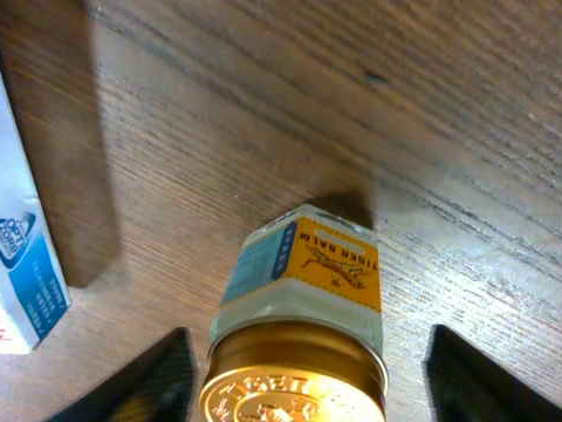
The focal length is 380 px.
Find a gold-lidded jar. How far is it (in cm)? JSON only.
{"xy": [295, 373], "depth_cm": 6.7}
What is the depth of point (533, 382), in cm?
14.2
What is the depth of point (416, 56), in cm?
8.4
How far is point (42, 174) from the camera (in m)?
0.112
